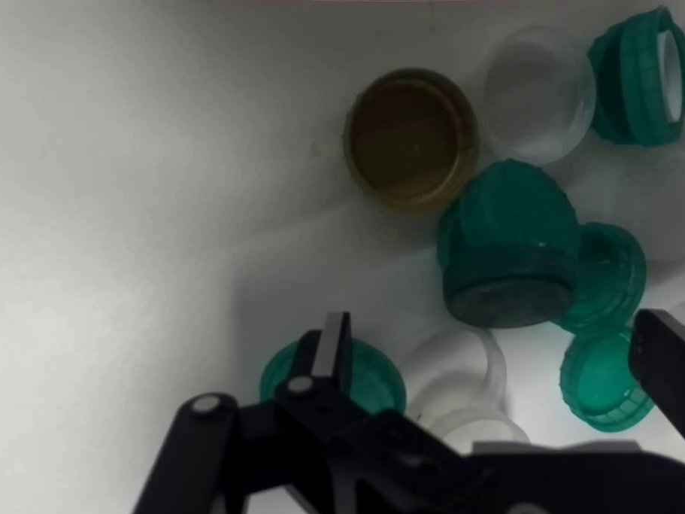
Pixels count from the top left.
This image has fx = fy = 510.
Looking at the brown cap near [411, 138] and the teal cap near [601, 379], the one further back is the teal cap.
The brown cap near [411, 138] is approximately 42 millimetres in width.
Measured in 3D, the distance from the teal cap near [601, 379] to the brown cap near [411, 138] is 118 millimetres.
